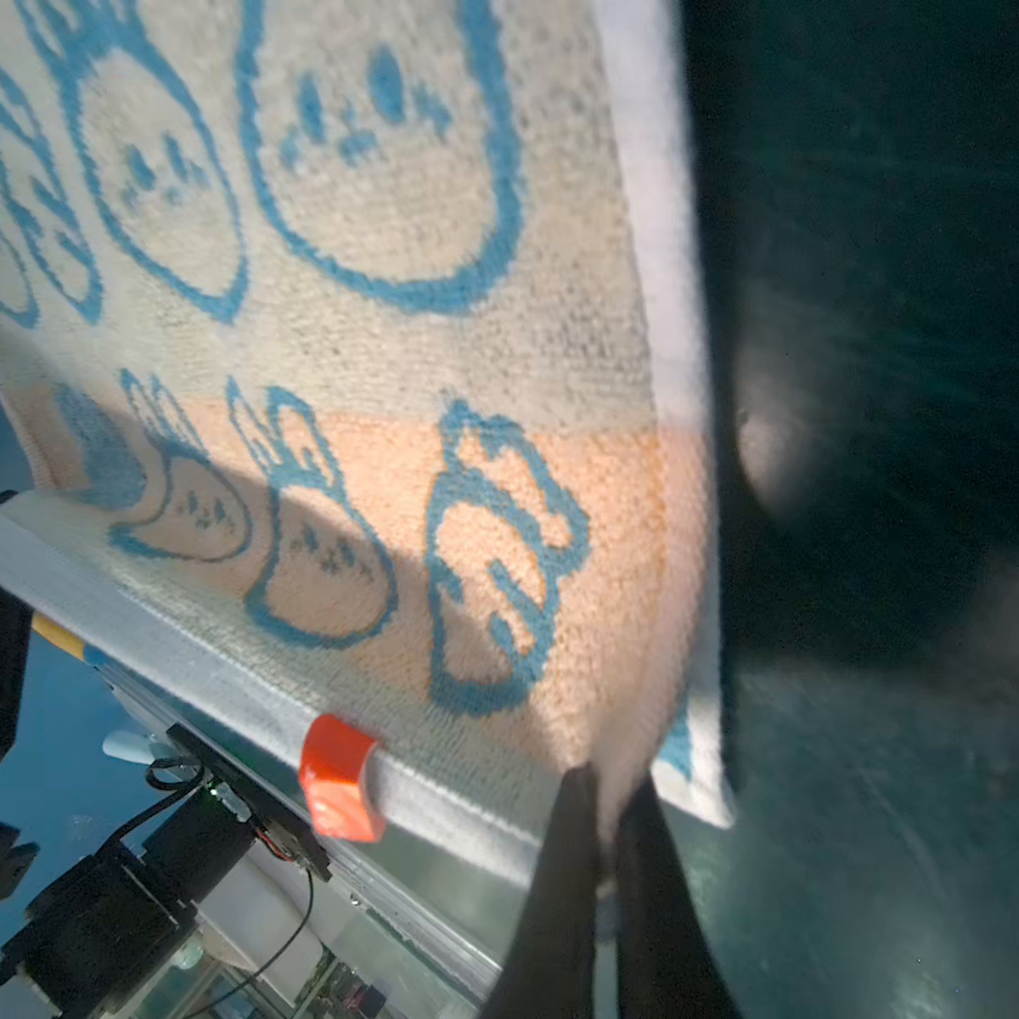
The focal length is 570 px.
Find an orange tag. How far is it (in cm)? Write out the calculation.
Position in the image: (338, 789)
Edge pixels: (333, 716), (346, 840)
Span in pixels = sqrt((346 - 333)**2 + (840 - 716)**2) = 125 px
Actual span ~ 2.7 cm
Distance = focal length * actual span / span in pixels = 570 * 2.7 / 125 = 12.3 cm
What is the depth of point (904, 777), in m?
0.092
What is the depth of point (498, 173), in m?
0.069
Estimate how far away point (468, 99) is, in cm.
6.6
